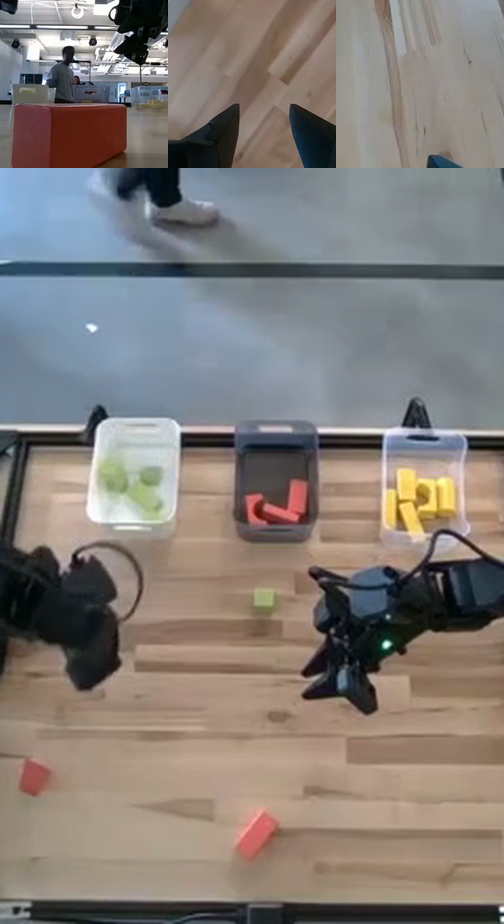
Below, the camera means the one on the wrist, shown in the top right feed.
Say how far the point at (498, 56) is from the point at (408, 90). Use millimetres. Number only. 71
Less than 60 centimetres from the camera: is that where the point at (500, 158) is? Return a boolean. True
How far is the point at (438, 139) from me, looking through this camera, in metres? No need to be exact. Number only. 0.25
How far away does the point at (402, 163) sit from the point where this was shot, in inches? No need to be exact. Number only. 10
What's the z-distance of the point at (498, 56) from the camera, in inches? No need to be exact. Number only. 10
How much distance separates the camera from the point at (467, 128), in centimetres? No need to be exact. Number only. 25
